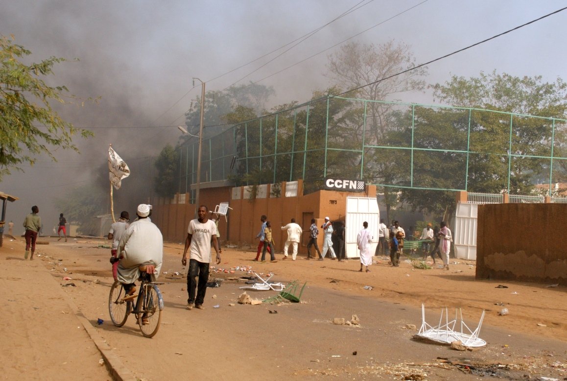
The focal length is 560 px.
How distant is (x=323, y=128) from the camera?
2531cm

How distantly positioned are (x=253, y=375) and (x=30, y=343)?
8.80 feet

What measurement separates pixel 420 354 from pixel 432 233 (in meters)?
18.1

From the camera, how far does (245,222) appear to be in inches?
1204

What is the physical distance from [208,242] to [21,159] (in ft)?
25.5

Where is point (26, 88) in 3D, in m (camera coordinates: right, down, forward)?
(-5.25, -2.09, 11.43)

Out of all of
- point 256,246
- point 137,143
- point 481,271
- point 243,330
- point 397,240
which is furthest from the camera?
point 137,143

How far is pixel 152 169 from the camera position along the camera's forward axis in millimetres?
52688

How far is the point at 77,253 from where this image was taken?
22188 millimetres

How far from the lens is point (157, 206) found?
2025 inches

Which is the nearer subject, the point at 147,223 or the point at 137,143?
the point at 147,223

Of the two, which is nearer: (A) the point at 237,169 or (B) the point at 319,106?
(B) the point at 319,106

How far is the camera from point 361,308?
9.56 meters

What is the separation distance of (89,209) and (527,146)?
54866 mm

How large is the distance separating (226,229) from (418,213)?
37.5ft

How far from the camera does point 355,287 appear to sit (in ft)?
43.0

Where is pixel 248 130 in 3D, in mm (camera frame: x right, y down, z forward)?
(-1960, -3330, 31281)

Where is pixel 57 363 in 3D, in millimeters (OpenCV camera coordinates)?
(-2193, 1675, 5422)

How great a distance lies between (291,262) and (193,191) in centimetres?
2192

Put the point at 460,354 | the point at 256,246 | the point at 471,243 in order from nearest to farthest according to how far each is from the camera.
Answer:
the point at 460,354, the point at 471,243, the point at 256,246

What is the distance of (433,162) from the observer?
24953 mm

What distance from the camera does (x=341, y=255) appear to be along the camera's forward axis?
2256cm

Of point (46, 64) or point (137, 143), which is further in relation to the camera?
point (137, 143)
